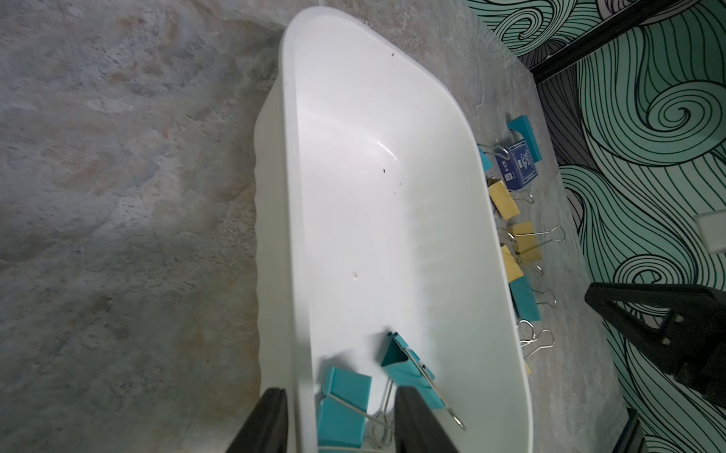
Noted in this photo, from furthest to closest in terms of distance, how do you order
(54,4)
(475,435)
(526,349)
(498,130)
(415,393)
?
(498,130), (526,349), (475,435), (54,4), (415,393)

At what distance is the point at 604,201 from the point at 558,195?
0.403 feet

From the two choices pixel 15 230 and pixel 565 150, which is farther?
pixel 565 150

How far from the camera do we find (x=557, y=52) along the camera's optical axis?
71.5 cm

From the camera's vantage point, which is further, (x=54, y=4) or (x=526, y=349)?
(x=526, y=349)

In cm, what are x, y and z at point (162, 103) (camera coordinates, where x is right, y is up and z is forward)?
(-10.2, 5.9, 13.9)

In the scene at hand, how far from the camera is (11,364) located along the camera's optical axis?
84 mm

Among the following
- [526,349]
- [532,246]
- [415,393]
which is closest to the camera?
[415,393]

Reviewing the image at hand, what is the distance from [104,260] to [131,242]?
0.011m

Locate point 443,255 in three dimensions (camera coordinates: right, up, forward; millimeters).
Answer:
(61, -22, 227)

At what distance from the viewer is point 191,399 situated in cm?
11.5

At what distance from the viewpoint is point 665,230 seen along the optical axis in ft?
1.973

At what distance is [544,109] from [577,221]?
26.2 centimetres

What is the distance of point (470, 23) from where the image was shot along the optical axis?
51.7 cm

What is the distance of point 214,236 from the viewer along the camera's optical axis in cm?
14.0

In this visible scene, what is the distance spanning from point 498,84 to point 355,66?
18.02 inches

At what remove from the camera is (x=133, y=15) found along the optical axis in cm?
14.1

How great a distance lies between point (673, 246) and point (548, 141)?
29.4 cm

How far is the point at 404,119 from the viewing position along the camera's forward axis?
21.9cm

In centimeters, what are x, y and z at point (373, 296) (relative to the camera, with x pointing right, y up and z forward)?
(0.7, -4.6, 19.7)

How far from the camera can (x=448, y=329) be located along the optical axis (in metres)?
0.211

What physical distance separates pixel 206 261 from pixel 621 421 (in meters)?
0.734

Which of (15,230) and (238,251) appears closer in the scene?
(15,230)
